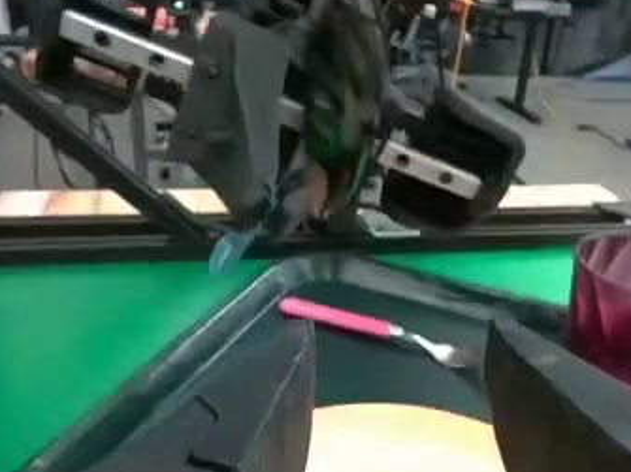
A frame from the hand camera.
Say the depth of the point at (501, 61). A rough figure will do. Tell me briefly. It's 432 cm away.
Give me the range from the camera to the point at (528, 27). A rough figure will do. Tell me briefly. About 396 cm from the camera.
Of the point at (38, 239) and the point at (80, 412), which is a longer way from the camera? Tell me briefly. The farther one is the point at (38, 239).
